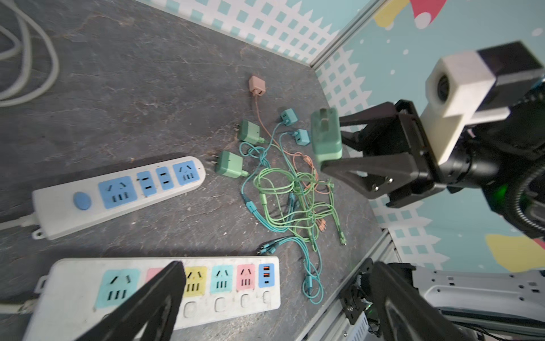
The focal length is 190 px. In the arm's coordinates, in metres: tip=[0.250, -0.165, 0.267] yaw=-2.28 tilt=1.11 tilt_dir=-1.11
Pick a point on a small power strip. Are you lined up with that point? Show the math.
Small power strip: at (74, 205)
Spot straight below the gripper: (163, 278)
Error right in the image ≈ -0.116 m
Error up in the image ≈ 0.071 m
Image right, in the arm's axes = (cos(yaw), sin(yaw)) = (cos(-2.28), sin(-2.28)) = (-0.651, -0.759)
Image up, in the arm's axes = (-sin(yaw), cos(yaw)) = (0.759, -0.651)
Move = error right × image right + error up × image up = -0.116 × (-0.651, -0.759) + 0.071 × (0.759, -0.651) = (0.129, 0.042) m
Goal = tip + move = (0.250, -0.165) + (0.129, 0.042) = (0.379, -0.123) m
Distance to move = √(0.129² + 0.042²) = 0.136 m
Lined up (within 0.02 m)? 0.136 ≥ 0.02, so no
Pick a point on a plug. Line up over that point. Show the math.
Plug: at (230, 162)
Spot straight below the gripper: (163, 278)
Error right in the image ≈ 0.067 m
Error up in the image ≈ 0.186 m
Image right, in the arm's axes = (cos(yaw), sin(yaw)) = (cos(-2.28), sin(-2.28)) = (-0.651, -0.759)
Image up, in the arm's axes = (-sin(yaw), cos(yaw)) = (0.759, -0.651)
Move = error right × image right + error up × image up = 0.067 × (-0.651, -0.759) + 0.186 × (0.759, -0.651) = (0.098, -0.172) m
Goal = tip + move = (0.250, -0.165) + (0.098, -0.172) = (0.348, -0.337) m
Distance to move = √(0.098² + (-0.172)²) = 0.198 m
Lined up already (within 0.02 m)? 0.198 ≥ 0.02, so no
